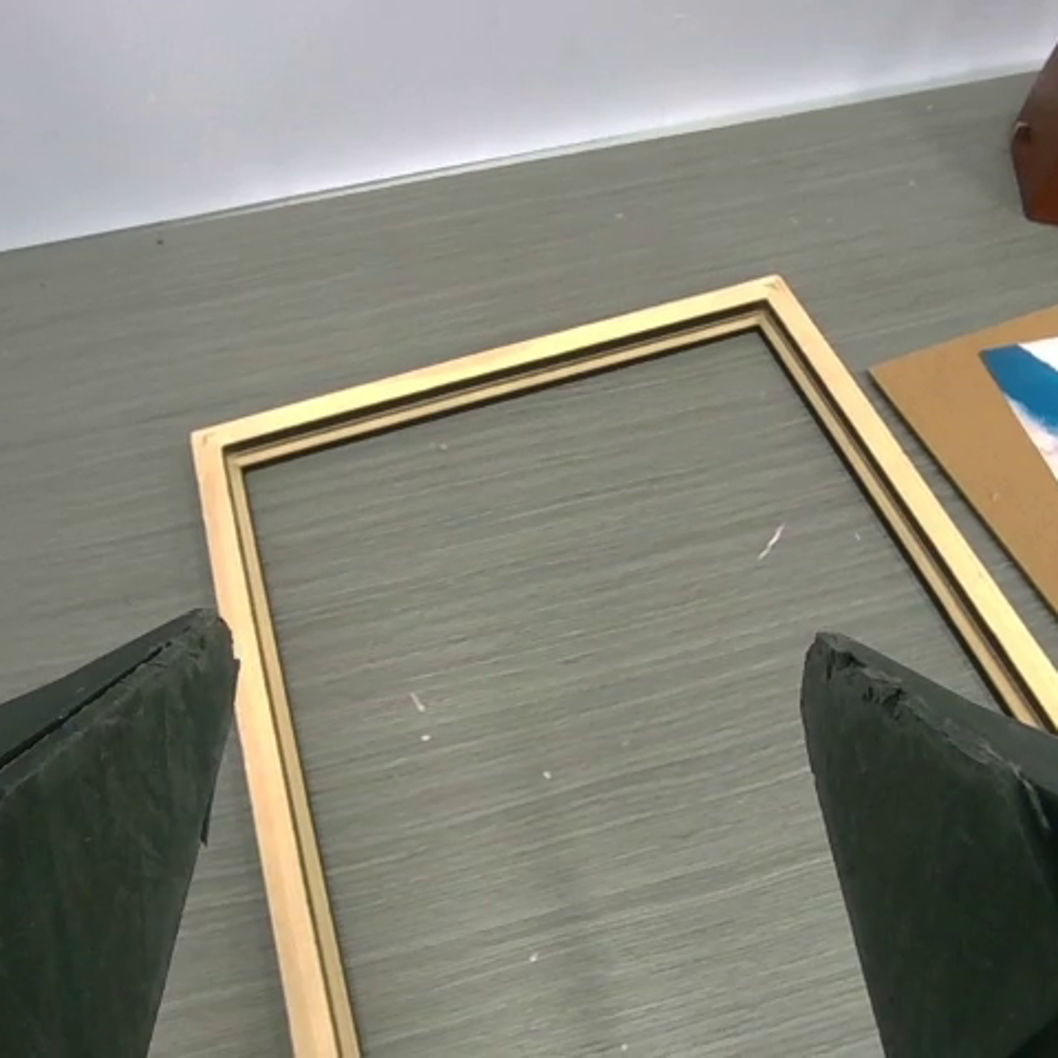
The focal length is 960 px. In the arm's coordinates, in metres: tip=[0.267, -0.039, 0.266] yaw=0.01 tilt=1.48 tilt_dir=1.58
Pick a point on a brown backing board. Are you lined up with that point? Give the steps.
Brown backing board: at (937, 384)
Going straight down, the gripper lands at: (562, 965)
Gap right in the picture ≈ 0.208 m
Gap up in the picture ≈ 0.285 m
Picture right, in the arm's axes = (cos(yaw), sin(yaw)) = (cos(0.01), sin(0.01)) = (1.000, 0.010)
Picture up, in the arm's axes = (-sin(yaw), cos(yaw)) = (-0.010, 1.000)
Move = gap right × picture right + gap up × picture up = 0.208 × (1.000, 0.010) + 0.285 × (-0.010, 1.000) = (0.205, 0.287) m
New position = tip + move = (0.267, -0.039) + (0.205, 0.287) = (0.472, 0.248) m
Distance to move = √(0.205² + 0.287²) = 0.353 m
Lined up (within 0.02 m)? 0.353 ≥ 0.02, so no
